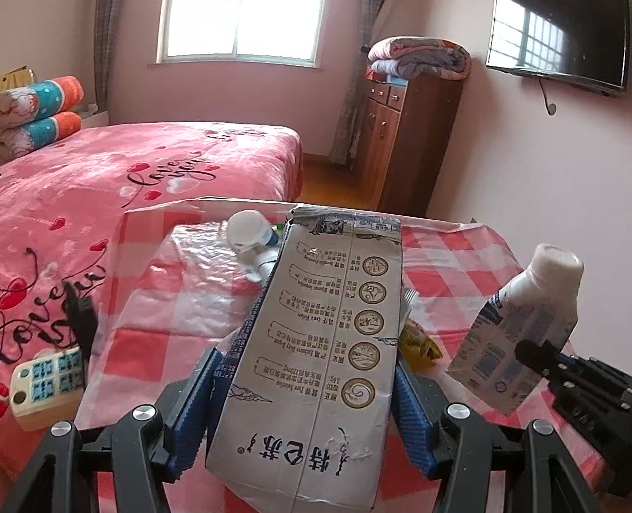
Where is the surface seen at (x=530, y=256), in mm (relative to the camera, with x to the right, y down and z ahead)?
(741, -11, 874)

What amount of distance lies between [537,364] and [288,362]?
0.648ft

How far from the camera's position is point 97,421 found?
170mm

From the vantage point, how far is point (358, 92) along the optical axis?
87.55 inches

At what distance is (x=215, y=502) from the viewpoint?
0.151 metres

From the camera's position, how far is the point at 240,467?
2.85 inches

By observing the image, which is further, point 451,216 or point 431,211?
point 431,211

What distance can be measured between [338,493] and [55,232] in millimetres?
780

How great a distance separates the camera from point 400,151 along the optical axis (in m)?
1.541

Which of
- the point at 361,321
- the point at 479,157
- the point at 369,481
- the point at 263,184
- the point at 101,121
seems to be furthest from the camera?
the point at 101,121

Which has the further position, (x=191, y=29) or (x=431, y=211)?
(x=191, y=29)

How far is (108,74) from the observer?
193.9 centimetres

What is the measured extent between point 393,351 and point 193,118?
2.793 metres

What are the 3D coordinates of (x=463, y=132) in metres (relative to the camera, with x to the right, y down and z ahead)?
(0.750, -0.636, 1.344)

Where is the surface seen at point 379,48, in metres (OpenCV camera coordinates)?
(0.362, -1.161, 1.396)

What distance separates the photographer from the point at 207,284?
12.76 inches

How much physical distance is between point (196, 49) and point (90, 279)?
103.07 inches

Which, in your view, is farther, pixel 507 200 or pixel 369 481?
pixel 507 200

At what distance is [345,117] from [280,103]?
55.7cm

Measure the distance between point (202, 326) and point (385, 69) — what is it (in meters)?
1.720

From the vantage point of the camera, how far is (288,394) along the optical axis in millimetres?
89

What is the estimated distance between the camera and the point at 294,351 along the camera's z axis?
100 millimetres

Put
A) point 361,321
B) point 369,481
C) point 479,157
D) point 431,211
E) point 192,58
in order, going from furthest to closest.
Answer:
point 192,58
point 431,211
point 479,157
point 361,321
point 369,481
